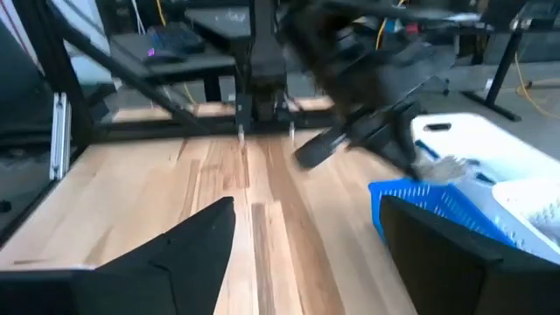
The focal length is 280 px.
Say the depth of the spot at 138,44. 930 mm
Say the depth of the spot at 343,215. 407 mm
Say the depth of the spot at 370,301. 300 mm
